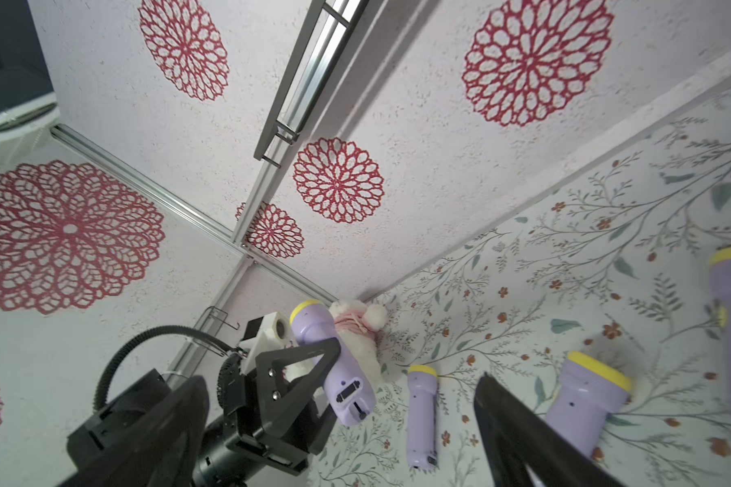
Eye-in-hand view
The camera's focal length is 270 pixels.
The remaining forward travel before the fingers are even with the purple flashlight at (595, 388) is 9.9 centimetres.
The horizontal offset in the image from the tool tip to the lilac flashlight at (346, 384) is 0.2 centimetres right.
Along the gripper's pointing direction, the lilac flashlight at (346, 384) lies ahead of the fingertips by 8.1 centimetres.
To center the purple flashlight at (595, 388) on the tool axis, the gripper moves 22.2 centimetres right and 12.9 centimetres down.
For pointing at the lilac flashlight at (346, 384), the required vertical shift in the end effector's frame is down.
